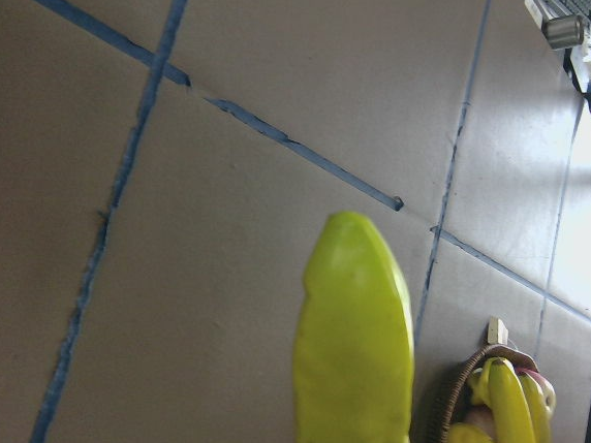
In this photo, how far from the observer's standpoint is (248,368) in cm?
40.4

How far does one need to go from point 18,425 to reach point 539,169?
32.06 inches

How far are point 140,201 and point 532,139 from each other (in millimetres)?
686

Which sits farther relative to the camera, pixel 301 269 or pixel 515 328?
pixel 515 328

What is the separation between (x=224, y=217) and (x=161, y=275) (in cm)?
6.7

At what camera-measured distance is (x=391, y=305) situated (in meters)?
0.135

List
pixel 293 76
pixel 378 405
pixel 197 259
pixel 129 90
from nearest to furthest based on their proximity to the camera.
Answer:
1. pixel 378 405
2. pixel 129 90
3. pixel 197 259
4. pixel 293 76

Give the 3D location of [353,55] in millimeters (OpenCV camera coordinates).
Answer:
(57, -164, 472)

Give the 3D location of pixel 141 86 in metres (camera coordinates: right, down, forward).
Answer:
(-0.104, -0.091, 0.327)

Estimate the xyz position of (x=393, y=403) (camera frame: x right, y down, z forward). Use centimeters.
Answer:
(2.7, 5.1, 13.3)

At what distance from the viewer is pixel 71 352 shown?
30.6cm

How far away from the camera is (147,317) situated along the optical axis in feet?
1.115

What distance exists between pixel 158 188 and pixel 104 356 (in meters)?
0.118

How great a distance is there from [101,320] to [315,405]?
0.734 feet

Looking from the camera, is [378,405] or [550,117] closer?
[378,405]

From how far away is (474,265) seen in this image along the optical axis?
2.196 feet

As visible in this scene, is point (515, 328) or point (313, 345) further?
point (515, 328)

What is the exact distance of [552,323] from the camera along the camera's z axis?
0.894m

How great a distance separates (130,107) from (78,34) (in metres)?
0.052

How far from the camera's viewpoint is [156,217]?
0.340 m

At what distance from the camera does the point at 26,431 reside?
290 mm

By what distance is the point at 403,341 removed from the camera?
13.4cm

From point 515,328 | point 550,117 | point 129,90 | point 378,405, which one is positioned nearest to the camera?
point 378,405
